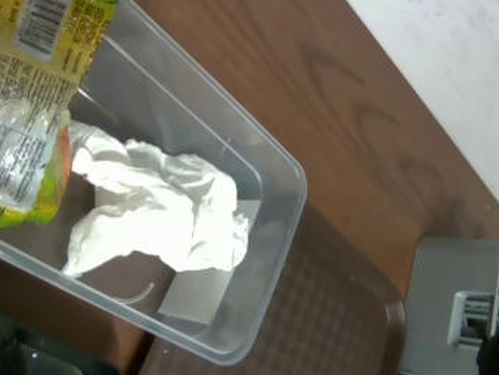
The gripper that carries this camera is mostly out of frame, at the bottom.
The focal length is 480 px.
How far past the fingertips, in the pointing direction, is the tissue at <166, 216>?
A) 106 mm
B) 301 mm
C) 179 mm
C)
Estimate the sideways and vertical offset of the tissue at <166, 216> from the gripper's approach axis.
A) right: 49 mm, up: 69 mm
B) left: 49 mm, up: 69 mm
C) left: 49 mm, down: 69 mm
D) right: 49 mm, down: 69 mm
C)
